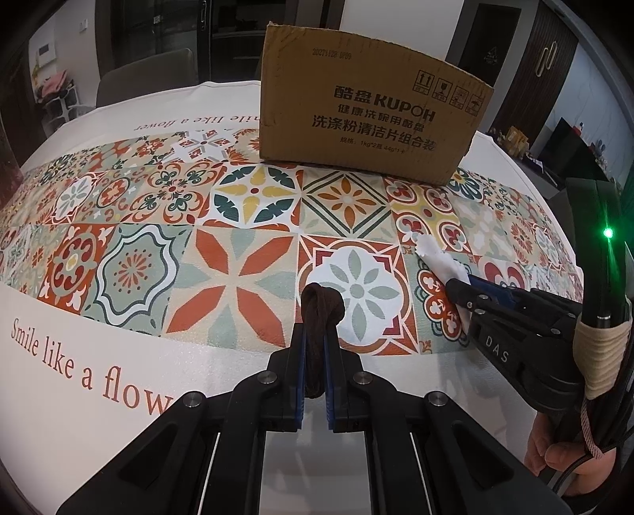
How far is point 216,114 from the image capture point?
1.052ft

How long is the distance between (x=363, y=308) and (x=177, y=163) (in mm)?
259

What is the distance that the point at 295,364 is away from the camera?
0.268 feet

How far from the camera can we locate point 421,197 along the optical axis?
0.254m

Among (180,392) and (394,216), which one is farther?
(394,216)

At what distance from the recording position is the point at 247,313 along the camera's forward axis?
0.157 meters

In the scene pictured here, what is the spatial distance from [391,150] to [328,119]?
0.076 meters

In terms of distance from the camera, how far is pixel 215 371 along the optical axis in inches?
5.25

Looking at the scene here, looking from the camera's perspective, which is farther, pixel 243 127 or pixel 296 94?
pixel 243 127

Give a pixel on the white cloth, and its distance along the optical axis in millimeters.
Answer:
(440, 262), 188 millimeters

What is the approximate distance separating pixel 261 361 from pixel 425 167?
259 millimetres

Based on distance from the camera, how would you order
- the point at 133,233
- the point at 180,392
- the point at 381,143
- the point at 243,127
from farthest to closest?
the point at 243,127, the point at 381,143, the point at 133,233, the point at 180,392

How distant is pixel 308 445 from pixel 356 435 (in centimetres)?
3.0

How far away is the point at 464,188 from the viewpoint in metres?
0.289

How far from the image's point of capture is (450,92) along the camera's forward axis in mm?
160

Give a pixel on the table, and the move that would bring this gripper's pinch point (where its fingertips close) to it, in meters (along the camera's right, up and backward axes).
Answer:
(131,246), offset (-0.162, 0.055, -0.041)

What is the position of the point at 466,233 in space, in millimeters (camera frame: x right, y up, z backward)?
(171, 40, -234)

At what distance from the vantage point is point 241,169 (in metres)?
0.237

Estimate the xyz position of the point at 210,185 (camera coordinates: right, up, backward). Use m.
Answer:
(-0.105, 0.085, -0.220)
